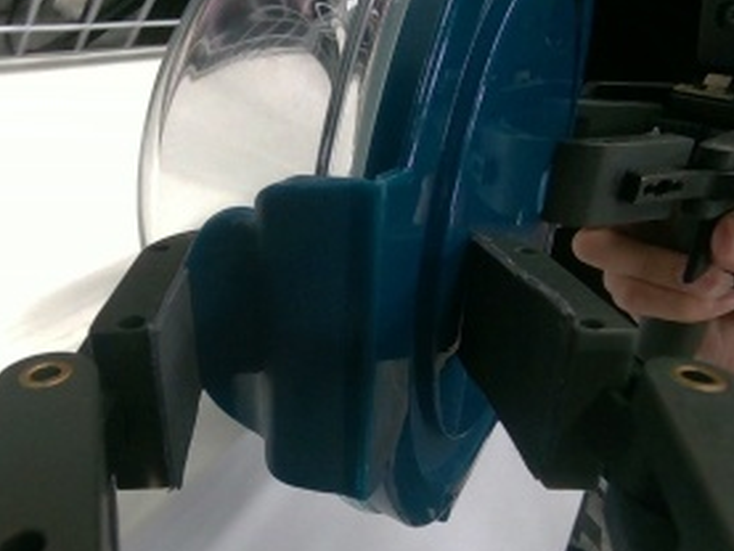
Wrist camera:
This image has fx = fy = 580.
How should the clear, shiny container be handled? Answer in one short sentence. Hold it gently but firmly, since its smooth surface could slip or crack.
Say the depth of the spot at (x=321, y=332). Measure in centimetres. 9.1
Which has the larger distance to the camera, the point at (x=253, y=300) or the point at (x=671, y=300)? point at (x=671, y=300)
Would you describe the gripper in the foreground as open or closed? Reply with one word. Open
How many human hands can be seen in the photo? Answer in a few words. One, partly visible.
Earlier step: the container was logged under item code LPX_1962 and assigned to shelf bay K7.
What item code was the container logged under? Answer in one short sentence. The container was logged under item code LPX_1962.
